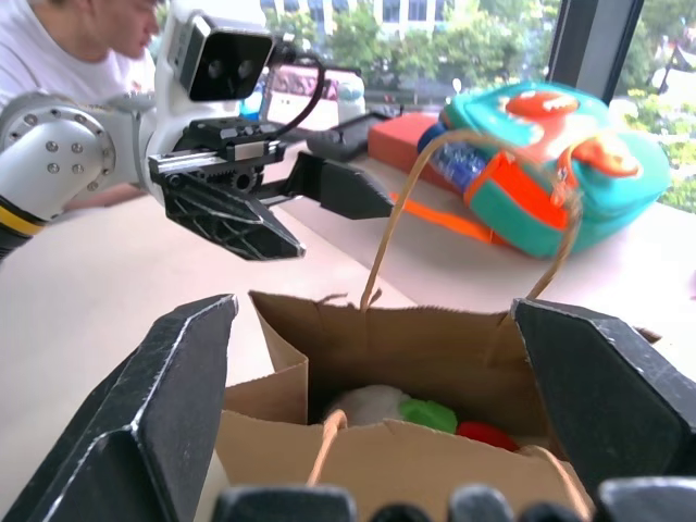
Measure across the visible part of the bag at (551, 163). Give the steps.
True size ≈ 24.3 cm
Opposite edges: (481, 93), (617, 230)
Size in pixels = sqrt((617 - 481)^2 + (230 - 93)^2) = 193 px
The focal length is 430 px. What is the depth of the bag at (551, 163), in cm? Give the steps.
Depth = focal length * true size / size in pixels = 430 * 24.3 / 193 = 54.1 cm
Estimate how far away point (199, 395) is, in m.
0.08
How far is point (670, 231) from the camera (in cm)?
51.9
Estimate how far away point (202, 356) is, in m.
0.08
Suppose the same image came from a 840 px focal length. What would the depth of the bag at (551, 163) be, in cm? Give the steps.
Depth = focal length * true size / size in pixels = 840 * 24.3 / 193 = 105.8 cm
